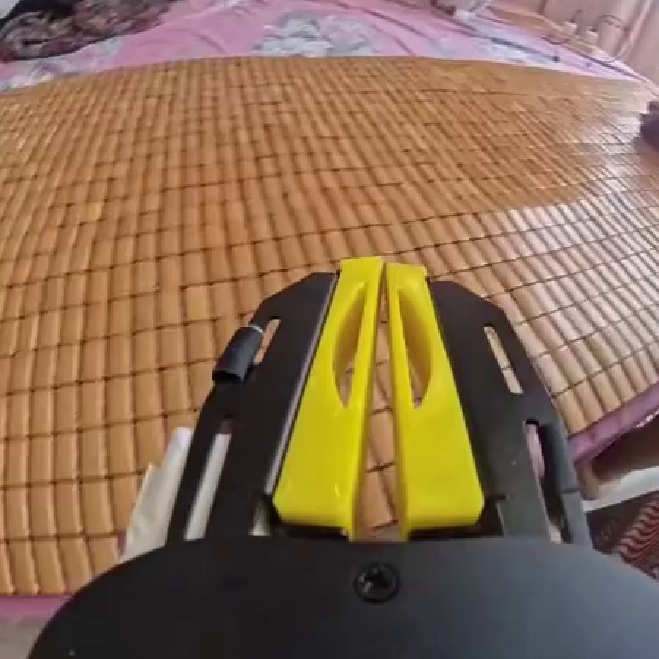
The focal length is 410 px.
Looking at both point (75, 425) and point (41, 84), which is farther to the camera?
point (41, 84)

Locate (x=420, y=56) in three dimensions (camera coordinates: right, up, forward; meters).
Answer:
(0.277, 0.887, 1.121)

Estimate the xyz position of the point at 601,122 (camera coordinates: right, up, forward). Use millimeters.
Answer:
(846, 632, 985)

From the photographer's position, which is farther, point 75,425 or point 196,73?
point 196,73

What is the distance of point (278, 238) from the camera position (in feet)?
1.967

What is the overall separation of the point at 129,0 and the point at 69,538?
171.0cm

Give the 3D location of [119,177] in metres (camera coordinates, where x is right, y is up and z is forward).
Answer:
(-0.389, 0.257, 0.664)

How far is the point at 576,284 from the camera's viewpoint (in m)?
0.586

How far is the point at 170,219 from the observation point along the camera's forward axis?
608mm

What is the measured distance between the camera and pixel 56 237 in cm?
57.6

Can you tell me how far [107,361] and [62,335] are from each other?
0.084 metres

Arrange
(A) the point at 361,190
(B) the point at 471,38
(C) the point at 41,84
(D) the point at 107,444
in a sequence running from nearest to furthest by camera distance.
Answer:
(D) the point at 107,444, (A) the point at 361,190, (C) the point at 41,84, (B) the point at 471,38

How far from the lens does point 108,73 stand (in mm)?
927

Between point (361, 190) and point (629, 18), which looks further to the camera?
point (629, 18)

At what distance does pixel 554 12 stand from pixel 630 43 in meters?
0.671

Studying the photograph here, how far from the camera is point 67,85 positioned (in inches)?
34.83

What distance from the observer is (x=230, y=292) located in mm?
539

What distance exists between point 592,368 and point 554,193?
41.6cm

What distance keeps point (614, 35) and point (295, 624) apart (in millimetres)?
3114

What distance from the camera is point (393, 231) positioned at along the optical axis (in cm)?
62.5

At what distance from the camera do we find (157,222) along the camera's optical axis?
1.985 feet

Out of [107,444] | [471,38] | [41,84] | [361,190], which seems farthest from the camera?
[471,38]

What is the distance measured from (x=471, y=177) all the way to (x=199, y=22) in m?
1.249
